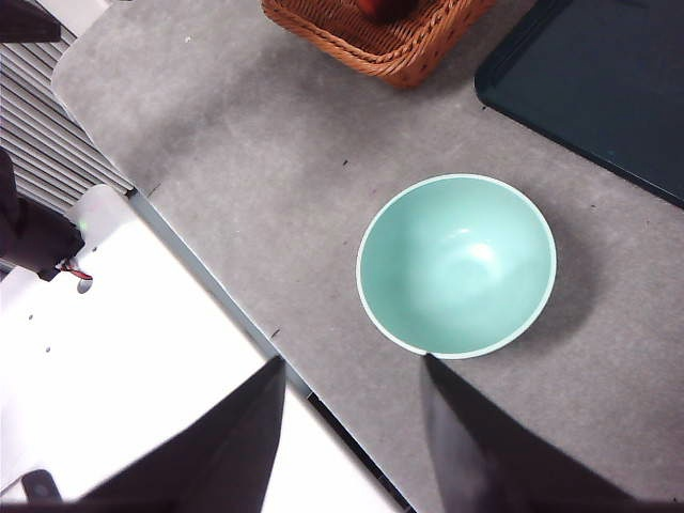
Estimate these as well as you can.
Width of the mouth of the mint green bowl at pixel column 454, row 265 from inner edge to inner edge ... 11 centimetres
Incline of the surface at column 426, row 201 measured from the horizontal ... 76°
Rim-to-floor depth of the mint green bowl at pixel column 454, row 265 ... 6 centimetres
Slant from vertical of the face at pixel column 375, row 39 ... 89°
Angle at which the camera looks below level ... 59°
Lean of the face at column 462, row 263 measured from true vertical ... 84°
